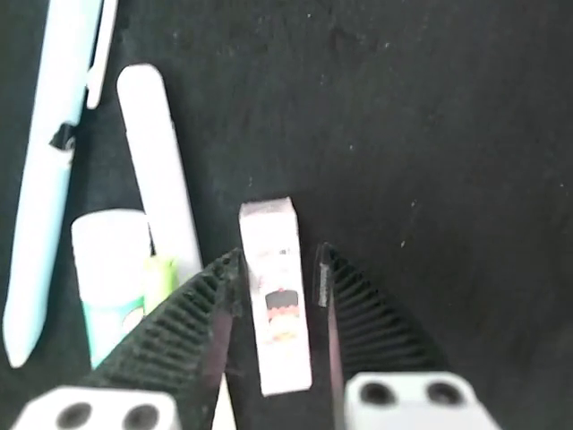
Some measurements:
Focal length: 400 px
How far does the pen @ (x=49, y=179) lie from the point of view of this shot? Maybe 0.121 metres.
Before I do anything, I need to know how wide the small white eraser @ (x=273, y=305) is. That'd be about 0.016 metres.
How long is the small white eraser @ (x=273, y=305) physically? close to 0.063 metres
